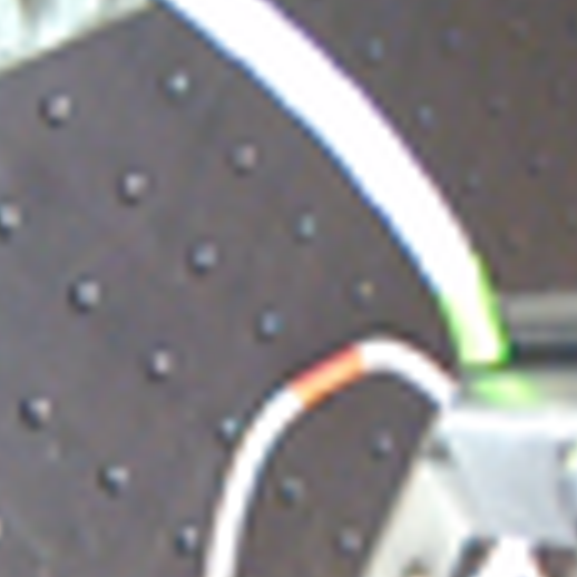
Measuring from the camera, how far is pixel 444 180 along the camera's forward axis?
326 mm

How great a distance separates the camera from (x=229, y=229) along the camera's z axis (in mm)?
276

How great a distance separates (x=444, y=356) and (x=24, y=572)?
146 millimetres

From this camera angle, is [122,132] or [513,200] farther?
[513,200]

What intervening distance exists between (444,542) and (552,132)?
0.396 feet

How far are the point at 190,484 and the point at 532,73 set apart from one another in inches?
6.80

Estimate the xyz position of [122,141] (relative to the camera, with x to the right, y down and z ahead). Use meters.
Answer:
(-0.042, -0.028, 0.257)

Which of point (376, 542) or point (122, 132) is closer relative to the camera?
point (122, 132)

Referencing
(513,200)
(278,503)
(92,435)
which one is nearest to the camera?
(92,435)

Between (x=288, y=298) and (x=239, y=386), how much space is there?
0.025 meters

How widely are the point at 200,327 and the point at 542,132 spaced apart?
15.2 cm

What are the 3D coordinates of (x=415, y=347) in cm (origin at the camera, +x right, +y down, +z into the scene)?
(3.9, 1.4, 31.6)

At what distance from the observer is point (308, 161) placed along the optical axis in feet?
0.961

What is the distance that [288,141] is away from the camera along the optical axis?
0.289 meters

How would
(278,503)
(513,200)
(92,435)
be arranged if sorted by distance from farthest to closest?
(513,200), (278,503), (92,435)

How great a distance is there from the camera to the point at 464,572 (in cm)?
32.3

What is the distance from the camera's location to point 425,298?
32.0cm

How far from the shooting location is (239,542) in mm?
276

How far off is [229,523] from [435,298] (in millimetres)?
93

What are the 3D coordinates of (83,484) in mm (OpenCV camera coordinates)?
(-51, 36, 248)

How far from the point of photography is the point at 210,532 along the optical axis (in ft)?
0.885

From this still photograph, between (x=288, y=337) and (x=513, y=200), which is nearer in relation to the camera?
(x=288, y=337)

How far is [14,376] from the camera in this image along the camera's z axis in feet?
0.781
